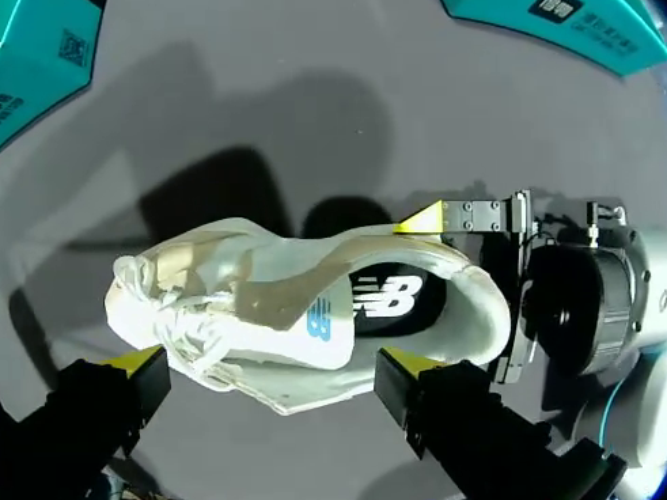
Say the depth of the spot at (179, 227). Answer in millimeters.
approximately 226 millimeters
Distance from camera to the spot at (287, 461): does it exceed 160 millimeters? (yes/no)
yes
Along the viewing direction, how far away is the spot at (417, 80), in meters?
approximately 0.211 meters
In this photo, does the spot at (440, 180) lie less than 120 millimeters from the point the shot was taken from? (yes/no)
no
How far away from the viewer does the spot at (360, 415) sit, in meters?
approximately 0.252 meters
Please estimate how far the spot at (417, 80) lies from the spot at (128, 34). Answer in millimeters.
approximately 313 millimeters
